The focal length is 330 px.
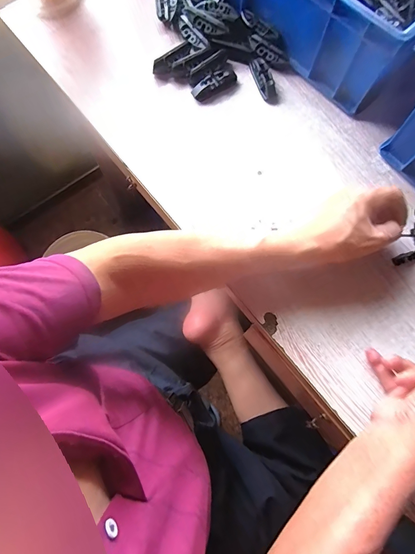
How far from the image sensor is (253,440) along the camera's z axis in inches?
21.83

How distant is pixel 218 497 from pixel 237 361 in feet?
0.673

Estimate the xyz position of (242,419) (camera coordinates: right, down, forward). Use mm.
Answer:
(57, 243, 567)

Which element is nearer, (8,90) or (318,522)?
(318,522)

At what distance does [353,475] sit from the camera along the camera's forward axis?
318 millimetres

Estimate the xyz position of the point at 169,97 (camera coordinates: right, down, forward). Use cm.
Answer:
(-5.9, -27.6, 50.7)

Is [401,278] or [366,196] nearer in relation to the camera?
[366,196]

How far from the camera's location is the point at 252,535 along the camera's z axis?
1.549 feet

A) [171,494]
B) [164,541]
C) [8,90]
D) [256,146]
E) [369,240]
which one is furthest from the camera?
[8,90]

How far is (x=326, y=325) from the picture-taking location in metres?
0.426

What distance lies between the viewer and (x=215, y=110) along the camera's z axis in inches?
19.43

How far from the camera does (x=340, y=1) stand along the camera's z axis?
392 mm

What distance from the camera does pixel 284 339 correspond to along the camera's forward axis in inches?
16.40

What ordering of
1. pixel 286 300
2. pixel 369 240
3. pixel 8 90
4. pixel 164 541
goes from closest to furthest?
pixel 164 541, pixel 369 240, pixel 286 300, pixel 8 90

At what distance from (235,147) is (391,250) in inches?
9.88

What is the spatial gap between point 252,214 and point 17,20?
0.498m

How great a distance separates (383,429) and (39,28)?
731 millimetres

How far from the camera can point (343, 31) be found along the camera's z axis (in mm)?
430

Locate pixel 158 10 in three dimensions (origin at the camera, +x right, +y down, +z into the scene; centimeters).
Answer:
(-7.9, -41.7, 51.6)

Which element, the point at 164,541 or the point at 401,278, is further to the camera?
the point at 401,278

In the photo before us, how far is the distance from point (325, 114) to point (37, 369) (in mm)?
499

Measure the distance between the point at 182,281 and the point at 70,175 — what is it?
1.072 meters

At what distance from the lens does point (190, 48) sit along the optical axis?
50.6 cm
